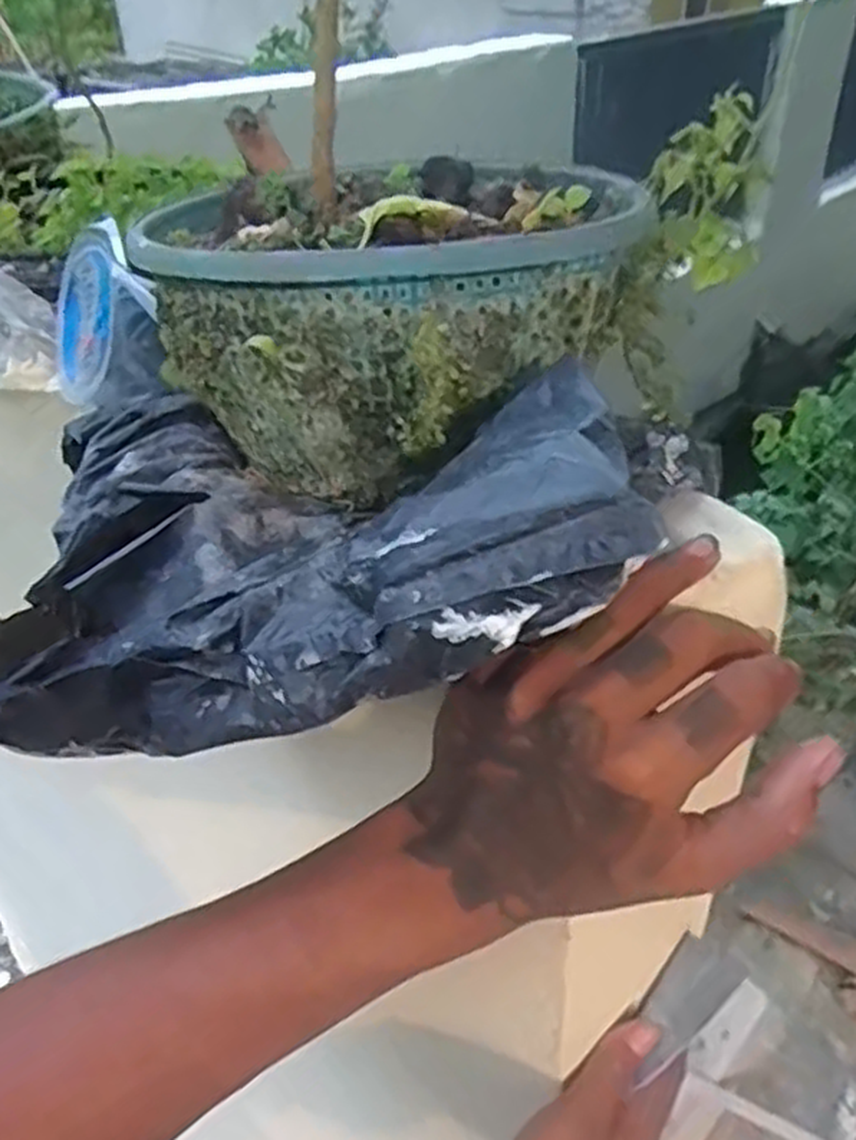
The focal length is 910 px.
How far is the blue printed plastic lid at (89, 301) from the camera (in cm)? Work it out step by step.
Endpoints: (89, 225), (78, 406)
Actual span ≈ 8.0 cm
Apparent span = √((89 − 78)² + (406 − 225)²) = 181 px
Distance = focal length × actual span / apparent span = 910 × 8.0 / 181 = 40.2 cm
